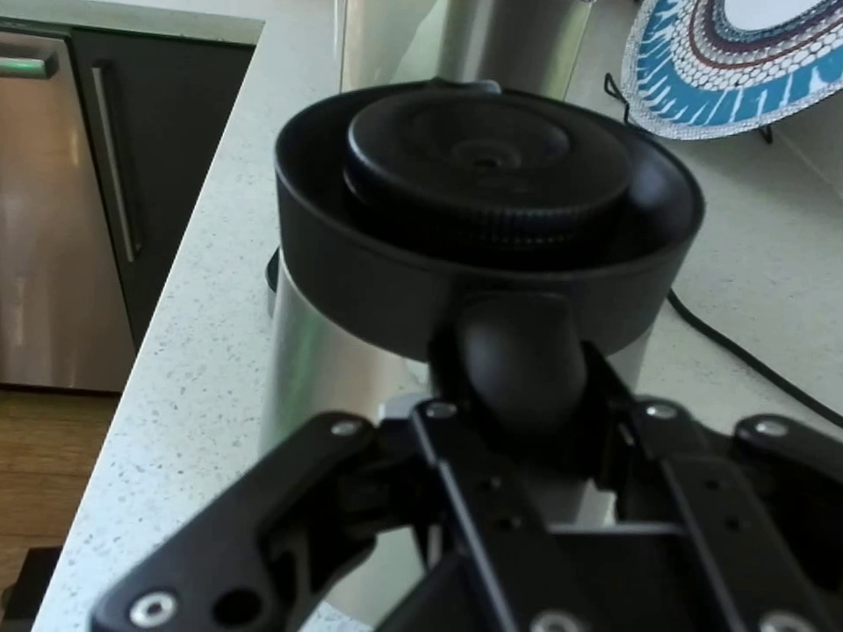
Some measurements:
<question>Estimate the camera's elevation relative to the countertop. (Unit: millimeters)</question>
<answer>300</answer>
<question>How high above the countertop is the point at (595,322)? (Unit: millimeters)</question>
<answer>195</answer>
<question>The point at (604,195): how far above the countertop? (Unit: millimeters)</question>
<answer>214</answer>
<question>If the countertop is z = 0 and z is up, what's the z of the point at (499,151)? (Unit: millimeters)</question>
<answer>211</answer>
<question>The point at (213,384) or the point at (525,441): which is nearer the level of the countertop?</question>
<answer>point at (213,384)</answer>
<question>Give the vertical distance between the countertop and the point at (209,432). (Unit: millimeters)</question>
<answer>0</answer>
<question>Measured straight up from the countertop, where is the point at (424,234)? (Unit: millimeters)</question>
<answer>203</answer>
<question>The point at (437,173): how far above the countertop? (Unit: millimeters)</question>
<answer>214</answer>
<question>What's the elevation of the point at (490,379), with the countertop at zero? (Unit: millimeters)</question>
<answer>200</answer>
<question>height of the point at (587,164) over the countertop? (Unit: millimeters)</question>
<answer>214</answer>
